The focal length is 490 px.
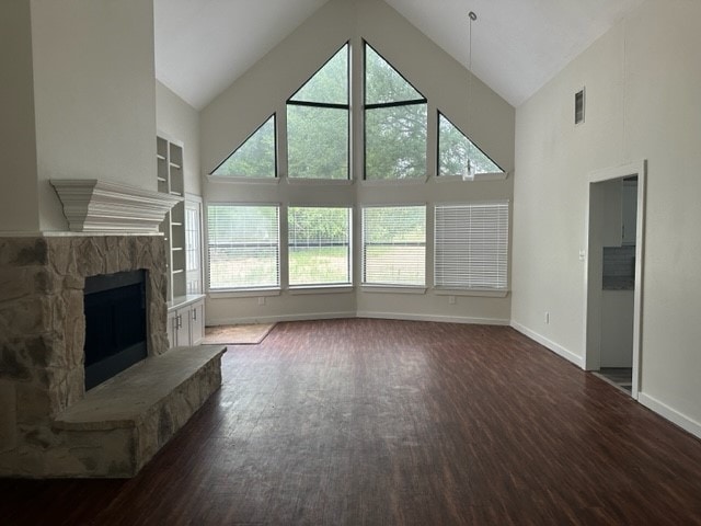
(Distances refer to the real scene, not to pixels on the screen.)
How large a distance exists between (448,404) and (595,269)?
88.4 inches

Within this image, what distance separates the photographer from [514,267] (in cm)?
745

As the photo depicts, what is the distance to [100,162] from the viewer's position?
3598 millimetres

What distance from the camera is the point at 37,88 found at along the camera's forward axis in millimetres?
2885

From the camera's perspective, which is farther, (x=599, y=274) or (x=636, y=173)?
(x=599, y=274)

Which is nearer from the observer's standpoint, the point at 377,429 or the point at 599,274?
the point at 377,429

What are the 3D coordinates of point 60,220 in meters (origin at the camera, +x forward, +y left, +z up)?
(3.12, 1.83, 0.27)

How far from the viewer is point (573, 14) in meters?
4.81

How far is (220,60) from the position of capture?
22.3 feet

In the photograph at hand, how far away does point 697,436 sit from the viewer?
3426 millimetres

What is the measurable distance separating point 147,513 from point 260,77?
6.68m

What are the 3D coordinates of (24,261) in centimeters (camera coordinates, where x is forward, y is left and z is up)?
(284, 188, 1)

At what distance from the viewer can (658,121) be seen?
3906 millimetres

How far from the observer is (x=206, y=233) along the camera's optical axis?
7602 millimetres

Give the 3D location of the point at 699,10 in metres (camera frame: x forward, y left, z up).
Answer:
(3.43, -2.43, 1.76)

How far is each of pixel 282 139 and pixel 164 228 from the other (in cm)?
271

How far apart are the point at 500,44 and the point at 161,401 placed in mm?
5666

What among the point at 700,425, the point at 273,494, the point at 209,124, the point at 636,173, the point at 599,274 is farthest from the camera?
the point at 209,124

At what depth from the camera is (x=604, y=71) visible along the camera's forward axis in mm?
4809

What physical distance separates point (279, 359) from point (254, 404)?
1.48 metres

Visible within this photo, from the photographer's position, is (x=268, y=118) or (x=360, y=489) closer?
(x=360, y=489)

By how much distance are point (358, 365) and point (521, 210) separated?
11.6 ft

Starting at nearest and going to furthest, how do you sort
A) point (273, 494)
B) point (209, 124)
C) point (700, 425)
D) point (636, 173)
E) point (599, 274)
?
point (273, 494), point (700, 425), point (636, 173), point (599, 274), point (209, 124)
